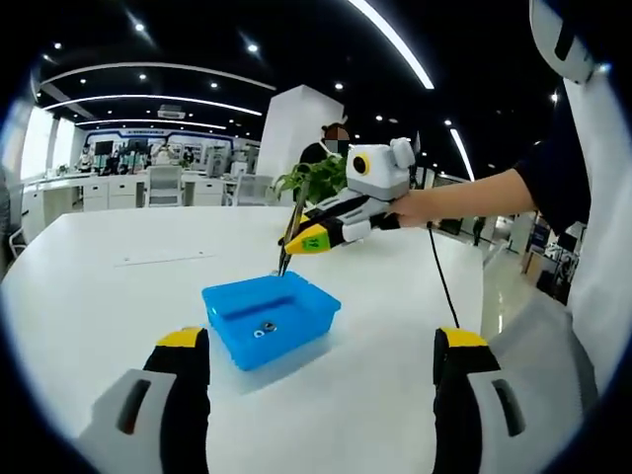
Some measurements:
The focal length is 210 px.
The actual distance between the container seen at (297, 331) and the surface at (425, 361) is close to 20.1 cm.
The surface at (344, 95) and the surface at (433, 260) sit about 378.1 cm from each other.
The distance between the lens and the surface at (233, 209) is 100.7 cm.
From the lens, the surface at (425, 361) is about 24.7 cm away.
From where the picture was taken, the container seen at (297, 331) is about 24.2 cm away.
